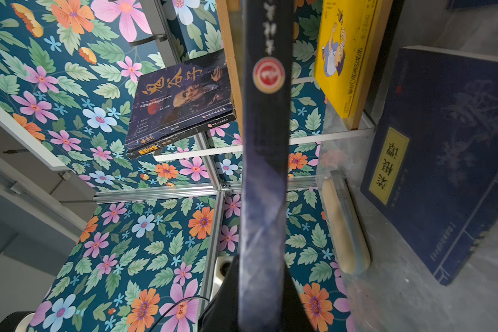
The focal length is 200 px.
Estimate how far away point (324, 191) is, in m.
0.450
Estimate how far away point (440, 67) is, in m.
0.168
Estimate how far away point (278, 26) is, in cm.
5.1
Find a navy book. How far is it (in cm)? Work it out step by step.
Position in the image: (446, 169)
Edges: (421, 260), (476, 54)
Size in pixels = √((476 − 421)² + (260 − 54)²) = 213 px
True size ≈ 18.7 cm
Distance = focal length × true size ÷ size in pixels = 200 × 18.7 ÷ 213 = 17.6 cm
